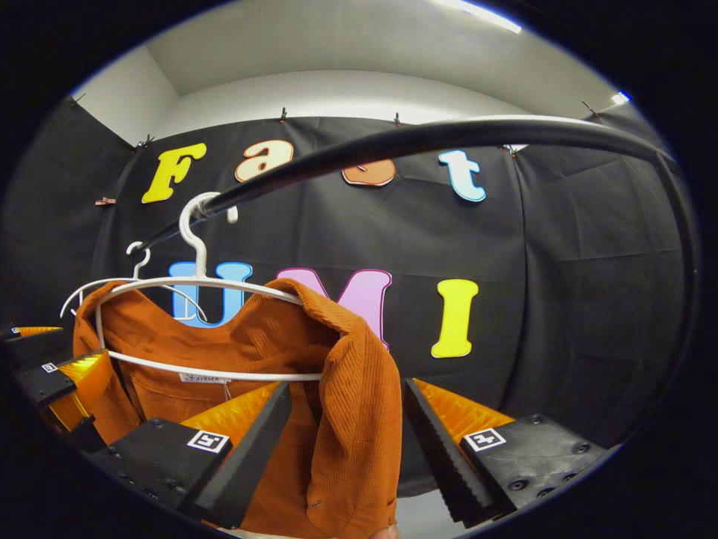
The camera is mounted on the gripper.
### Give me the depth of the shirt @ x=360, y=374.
161 mm

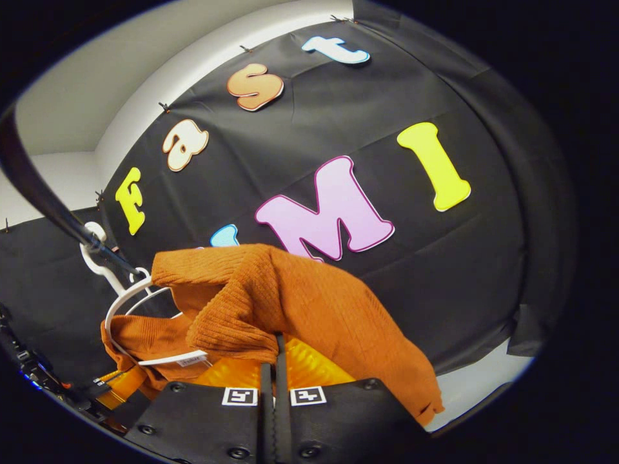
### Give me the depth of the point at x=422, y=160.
490 mm

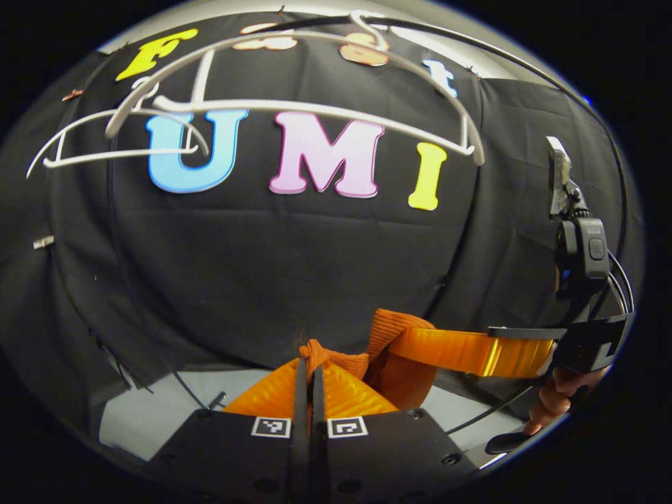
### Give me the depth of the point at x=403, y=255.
880 mm

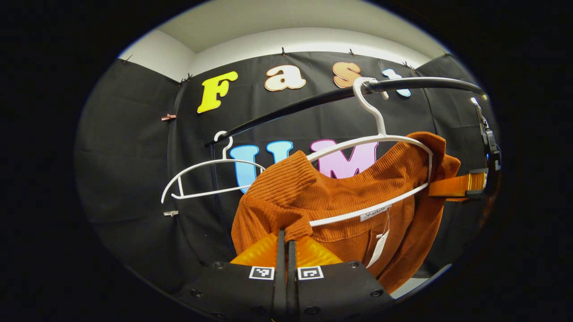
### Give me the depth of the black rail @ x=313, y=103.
209 mm

